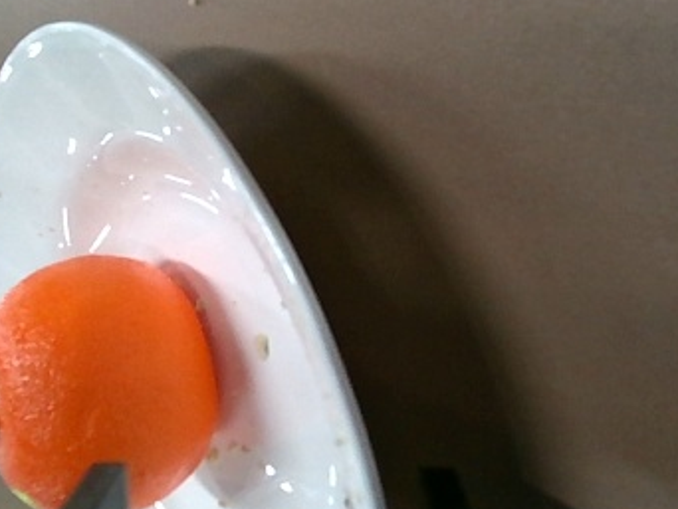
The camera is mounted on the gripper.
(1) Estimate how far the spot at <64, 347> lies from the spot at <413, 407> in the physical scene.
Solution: About 0.086 metres.
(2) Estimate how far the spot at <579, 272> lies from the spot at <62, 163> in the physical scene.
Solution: About 0.165 metres.
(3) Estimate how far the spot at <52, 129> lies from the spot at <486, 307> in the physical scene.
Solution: About 0.146 metres.
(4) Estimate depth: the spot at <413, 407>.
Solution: The spot at <413, 407> sits about 0.164 metres away.
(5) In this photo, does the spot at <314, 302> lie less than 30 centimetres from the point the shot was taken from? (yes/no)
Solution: yes
